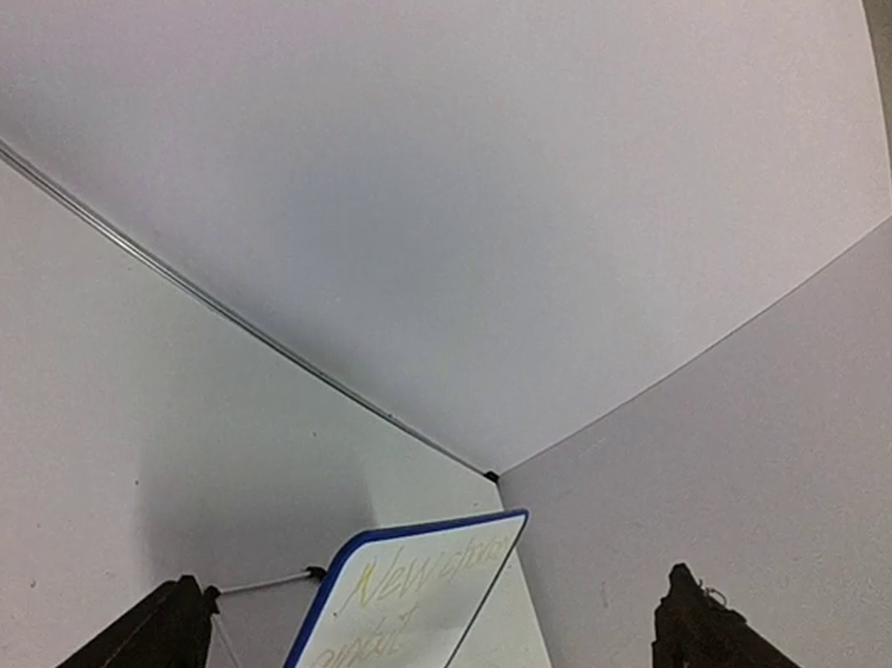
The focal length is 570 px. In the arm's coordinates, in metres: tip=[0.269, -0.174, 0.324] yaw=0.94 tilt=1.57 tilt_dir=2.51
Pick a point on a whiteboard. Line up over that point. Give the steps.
Whiteboard: pixel (415, 655)
Spot straight below the gripper: below the picture
Gap right in the picture ≈ 0.277 m
Gap up in the picture ≈ 0.212 m
Picture right, in the arm's axes = (cos(yaw), sin(yaw)) = (cos(0.94), sin(0.94)) = (0.590, 0.808)
Picture up, in the arm's axes = (-sin(yaw), cos(yaw)) = (-0.808, 0.590)
Move = gap right * picture right + gap up * picture up = 0.277 * (0.590, 0.808) + 0.212 * (-0.808, 0.590) = (-0.008, 0.349) m
Goal = tip + move = (0.269, -0.174) + (-0.008, 0.349) = (0.261, 0.175) m
Length of the move = sqrt((-0.008)^2 + 0.349^2) = 0.349 m
Lined up before moving (within 0.02 m)? 0.349 >= 0.02, so no
